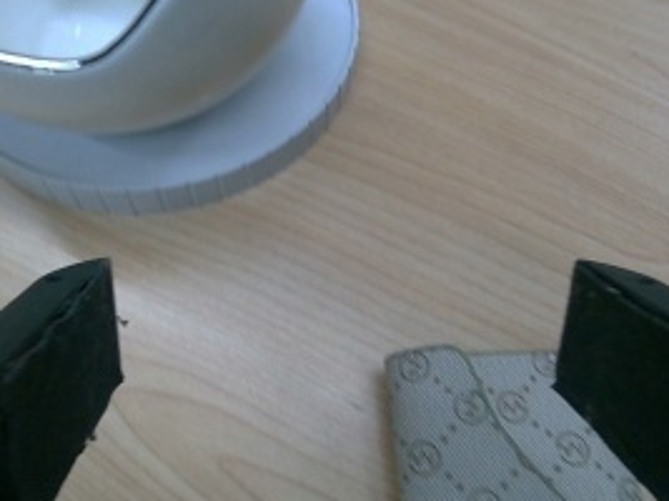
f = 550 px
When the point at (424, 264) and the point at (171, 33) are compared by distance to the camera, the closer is the point at (171, 33).
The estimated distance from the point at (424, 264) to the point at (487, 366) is 5cm.
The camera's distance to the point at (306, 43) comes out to 21cm.
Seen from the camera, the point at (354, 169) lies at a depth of 20cm.
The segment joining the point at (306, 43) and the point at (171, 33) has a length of 9cm.
